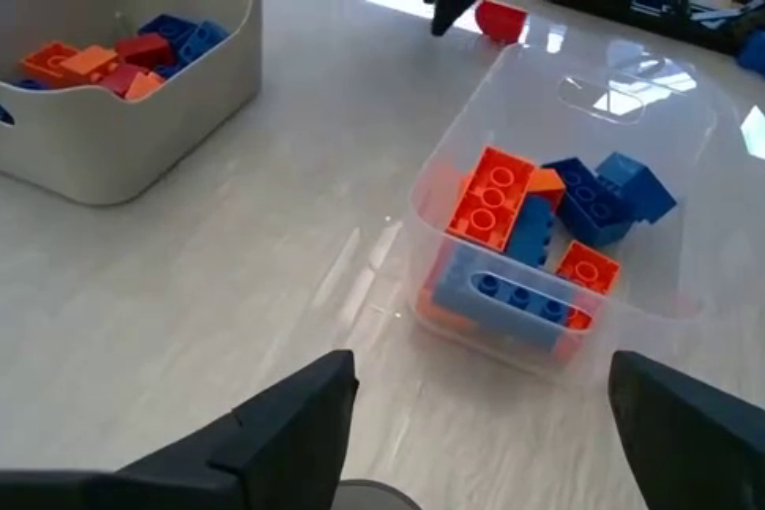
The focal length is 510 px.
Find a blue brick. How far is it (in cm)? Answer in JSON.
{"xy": [533, 223], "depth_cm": 29.7}
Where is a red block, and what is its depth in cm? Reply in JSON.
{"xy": [144, 49], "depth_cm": 35.4}
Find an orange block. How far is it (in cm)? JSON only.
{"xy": [92, 63], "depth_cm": 33.6}
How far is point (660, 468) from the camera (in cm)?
8.5
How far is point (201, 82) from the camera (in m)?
0.325
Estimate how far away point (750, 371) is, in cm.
29.5
